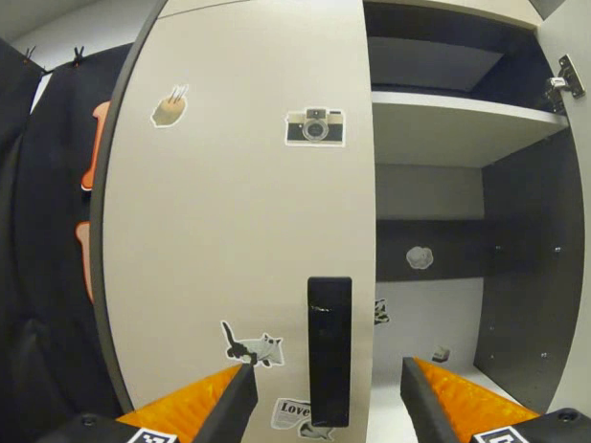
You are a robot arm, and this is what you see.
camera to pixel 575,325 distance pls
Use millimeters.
Pixel 575,325 is at a depth of 215mm.
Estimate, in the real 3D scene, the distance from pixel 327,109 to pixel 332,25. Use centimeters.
The distance from pixel 327,109 to pixel 332,25 is 12.0cm.
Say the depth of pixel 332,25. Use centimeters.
The estimated depth of pixel 332,25 from the camera is 25.0cm.
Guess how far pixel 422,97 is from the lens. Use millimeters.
Relative to the camera, pixel 422,97 sits at a depth of 270mm.
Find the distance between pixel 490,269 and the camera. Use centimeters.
From where the picture was taken, pixel 490,269 is about 44.6cm away.
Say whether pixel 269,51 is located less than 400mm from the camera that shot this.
Yes
